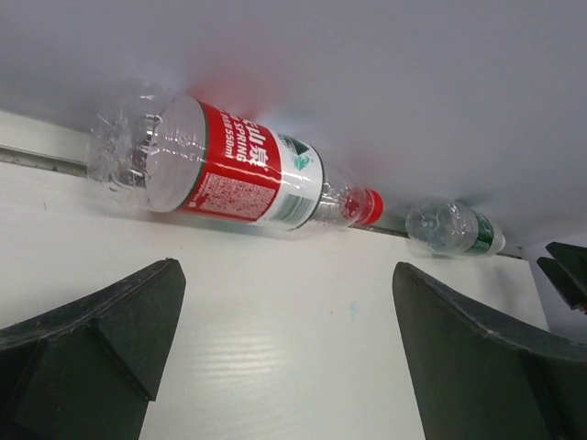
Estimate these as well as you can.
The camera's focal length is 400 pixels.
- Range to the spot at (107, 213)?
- Looks like 21.4 cm.
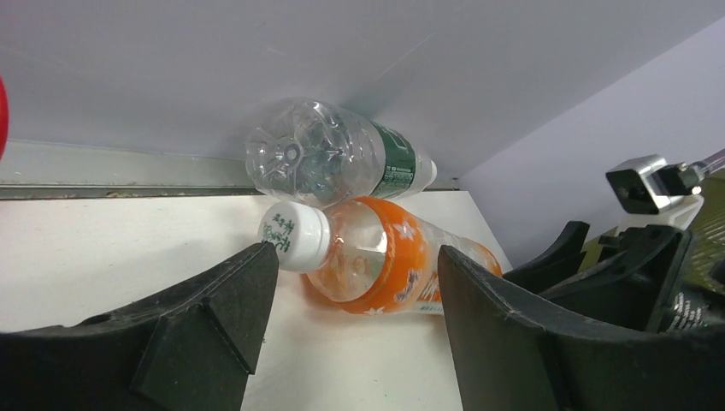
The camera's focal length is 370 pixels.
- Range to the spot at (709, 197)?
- Looks like 41.1 cm.
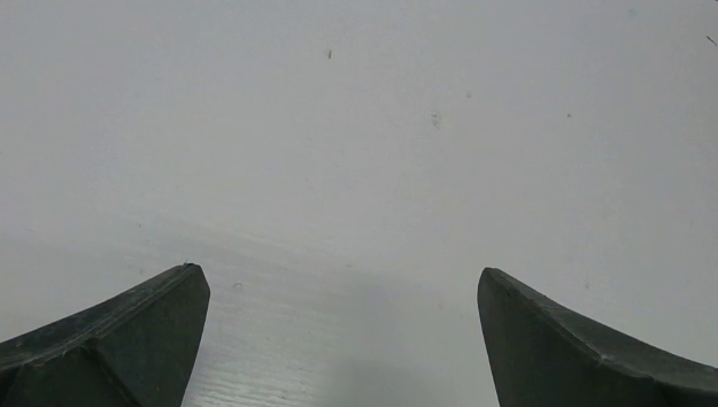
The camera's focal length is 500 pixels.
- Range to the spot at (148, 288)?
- Looks like 11.8 cm.
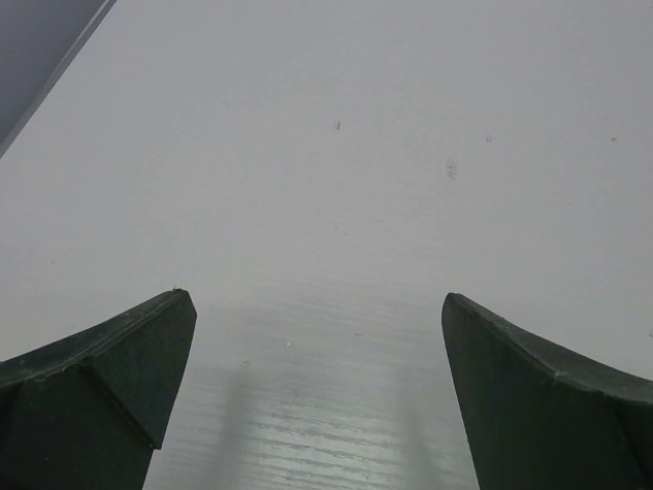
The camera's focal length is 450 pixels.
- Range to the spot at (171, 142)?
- Looks like 27.3 cm.
